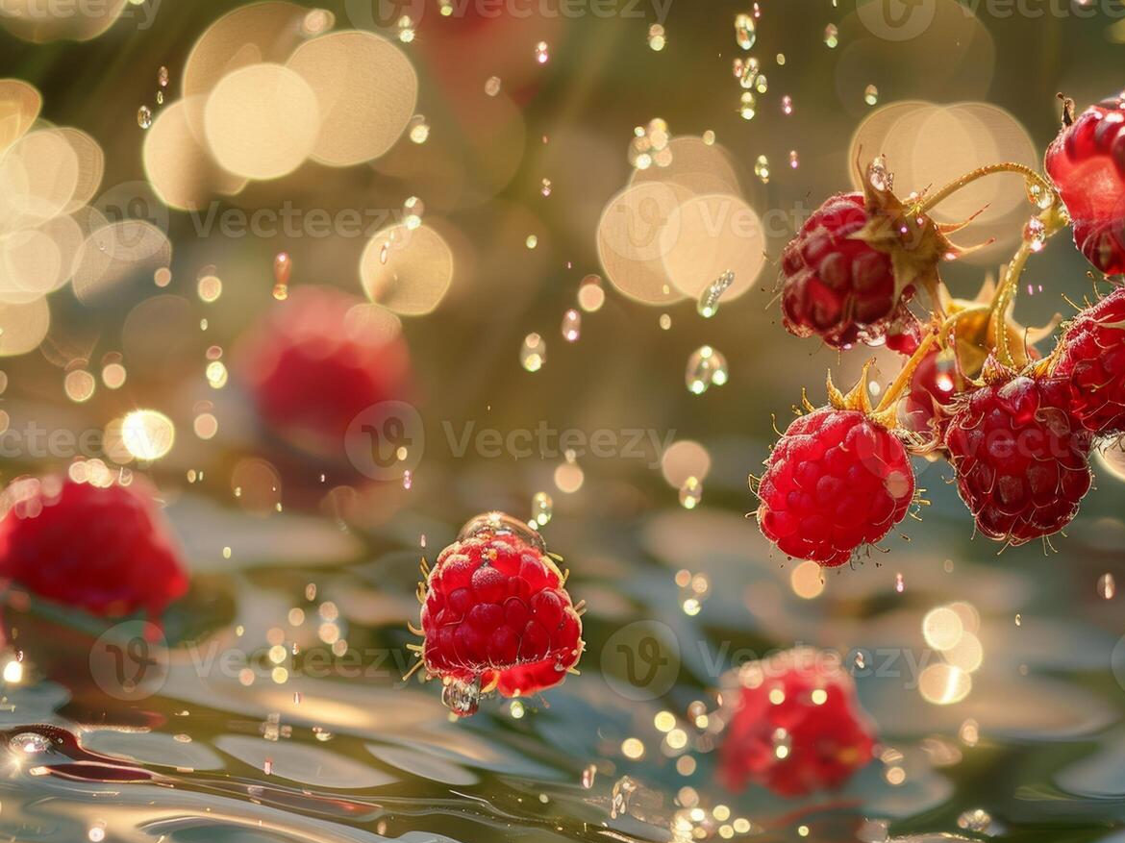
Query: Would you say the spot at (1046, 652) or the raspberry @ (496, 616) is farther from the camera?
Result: the spot at (1046, 652)
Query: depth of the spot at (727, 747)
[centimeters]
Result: 30.2 centimeters
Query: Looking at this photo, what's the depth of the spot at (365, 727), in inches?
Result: 11.6 inches
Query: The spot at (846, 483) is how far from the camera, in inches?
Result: 8.0 inches
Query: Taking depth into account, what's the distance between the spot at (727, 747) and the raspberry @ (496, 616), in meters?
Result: 0.077 meters
